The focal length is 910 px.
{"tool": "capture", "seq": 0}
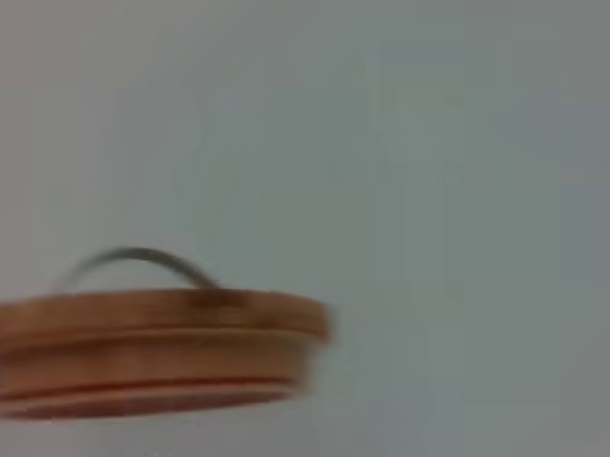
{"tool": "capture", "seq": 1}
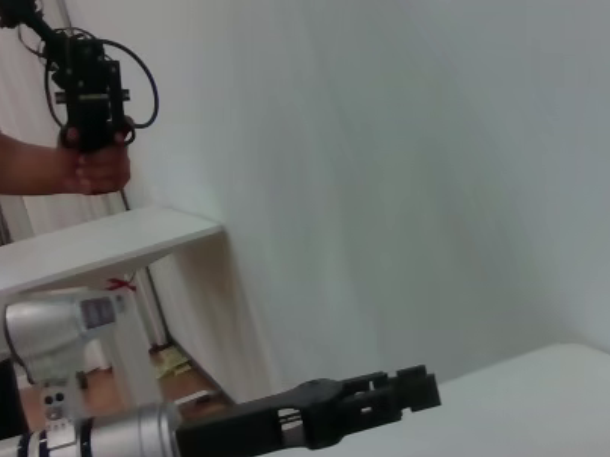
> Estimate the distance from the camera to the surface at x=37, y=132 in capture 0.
~45.0 centimeters
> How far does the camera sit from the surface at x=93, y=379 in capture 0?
~30.0 centimeters
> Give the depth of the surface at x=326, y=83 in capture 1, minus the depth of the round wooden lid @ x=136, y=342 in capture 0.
101.3 centimeters
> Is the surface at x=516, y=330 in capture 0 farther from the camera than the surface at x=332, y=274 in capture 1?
No
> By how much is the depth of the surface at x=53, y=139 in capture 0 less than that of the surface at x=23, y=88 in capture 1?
290.8 centimeters
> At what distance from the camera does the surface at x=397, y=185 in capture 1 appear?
~119.3 centimeters
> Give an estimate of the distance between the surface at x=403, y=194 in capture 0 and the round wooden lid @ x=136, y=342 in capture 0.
~18.1 centimeters
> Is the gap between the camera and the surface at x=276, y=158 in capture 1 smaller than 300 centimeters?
Yes
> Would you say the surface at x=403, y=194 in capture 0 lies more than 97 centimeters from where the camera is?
No
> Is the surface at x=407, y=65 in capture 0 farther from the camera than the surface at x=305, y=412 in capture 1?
No
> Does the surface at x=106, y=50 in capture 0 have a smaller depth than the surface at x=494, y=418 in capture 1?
Yes
